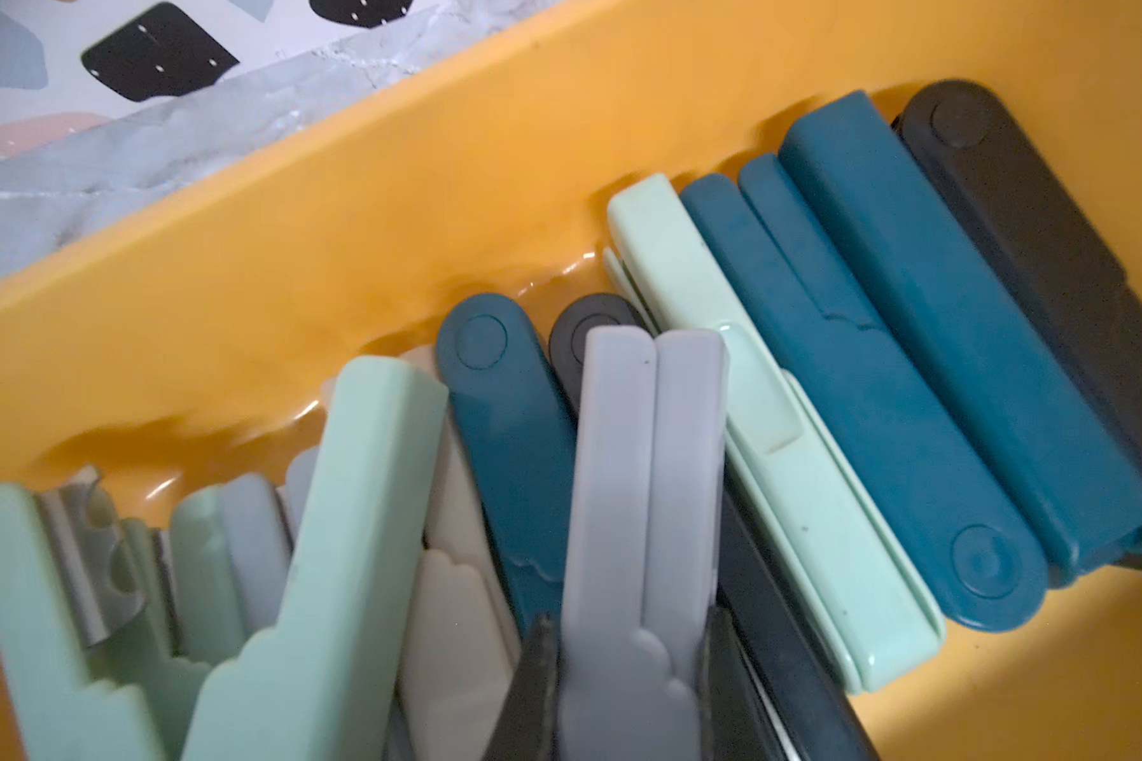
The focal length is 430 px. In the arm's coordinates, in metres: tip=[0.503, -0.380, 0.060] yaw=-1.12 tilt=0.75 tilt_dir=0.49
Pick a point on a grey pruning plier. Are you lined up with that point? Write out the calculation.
Grey pruning plier: pixel (644, 460)
Where the gripper would land, going straight down: (604, 636)
Error right in the picture ≈ 0.009 m
Error up in the picture ≈ 0.033 m
Picture right, in the arm's axes = (cos(yaw), sin(yaw)) = (cos(-1.12), sin(-1.12)) = (0.436, -0.900)
Picture up, in the arm's axes = (-sin(yaw), cos(yaw)) = (0.900, 0.436)
Move = error right * picture right + error up * picture up = 0.009 * (0.436, -0.900) + 0.033 * (0.900, 0.436) = (0.034, 0.006) m
Goal = tip + move = (0.503, -0.380) + (0.034, 0.006) = (0.537, -0.374) m
Distance to move = sqrt(0.034^2 + 0.006^2) = 0.035 m
Lined up (within 0.02 m)? 0.035 >= 0.02, so no
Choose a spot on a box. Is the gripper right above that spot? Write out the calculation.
Box: pixel (397, 196)
Where the gripper would land, going straight down: (604, 636)
Error right in the picture ≈ -0.052 m
Error up in the picture ≈ 0.099 m
Picture right, in the arm's axes = (cos(yaw), sin(yaw)) = (cos(-1.12), sin(-1.12)) = (0.436, -0.900)
Picture up, in the arm's axes = (-sin(yaw), cos(yaw)) = (0.900, 0.436)
Move = error right * picture right + error up * picture up = -0.052 * (0.436, -0.900) + 0.099 * (0.900, 0.436) = (0.066, 0.090) m
Goal = tip + move = (0.503, -0.380) + (0.066, 0.090) = (0.569, -0.290) m
Distance to move = sqrt(0.066^2 + 0.090^2) = 0.112 m
Lined up (within 0.02 m)? 0.112 >= 0.02, so no
